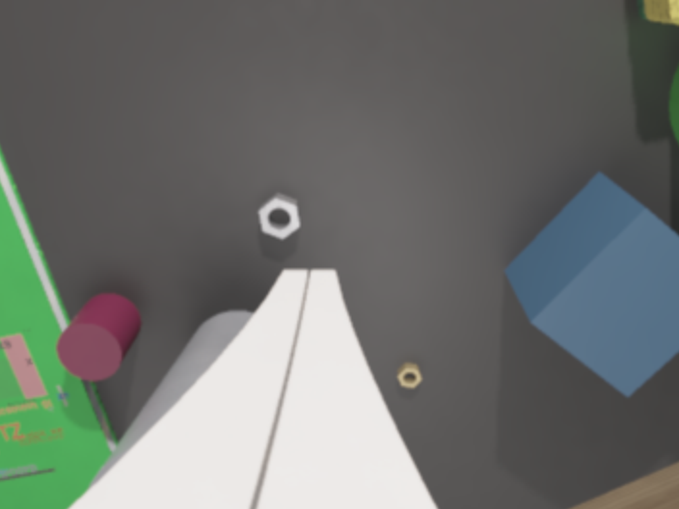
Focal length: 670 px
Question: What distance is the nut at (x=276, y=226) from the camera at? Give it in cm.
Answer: Approximately 29.7 cm.

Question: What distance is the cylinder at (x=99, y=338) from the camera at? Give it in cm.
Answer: Approximately 29.3 cm.

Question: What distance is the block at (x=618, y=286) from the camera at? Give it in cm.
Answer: Approximately 25.6 cm.

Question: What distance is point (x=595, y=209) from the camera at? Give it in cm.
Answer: Approximately 27.3 cm.

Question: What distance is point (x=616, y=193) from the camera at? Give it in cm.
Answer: Approximately 26.6 cm.

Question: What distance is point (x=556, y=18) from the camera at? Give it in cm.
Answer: Approximately 26.5 cm.

